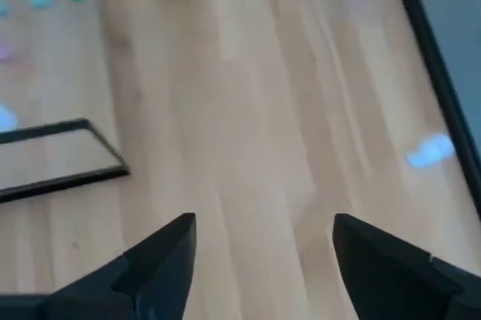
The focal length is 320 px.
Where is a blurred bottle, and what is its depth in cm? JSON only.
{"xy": [430, 151], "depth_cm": 50.7}
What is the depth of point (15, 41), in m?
0.447
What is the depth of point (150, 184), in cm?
46.1
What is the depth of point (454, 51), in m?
1.615
